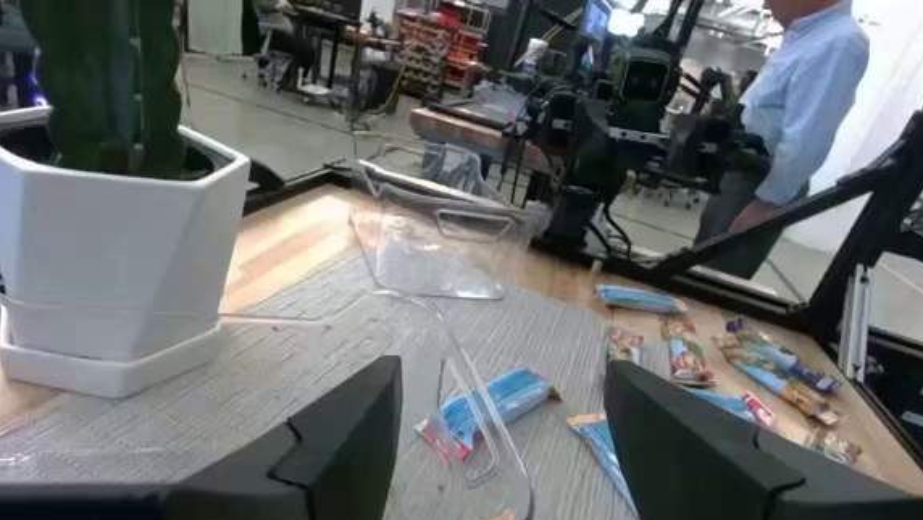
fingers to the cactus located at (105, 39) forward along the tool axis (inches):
7.7
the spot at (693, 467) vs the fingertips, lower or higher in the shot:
lower
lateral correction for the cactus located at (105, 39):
left
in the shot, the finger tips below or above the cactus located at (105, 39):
below
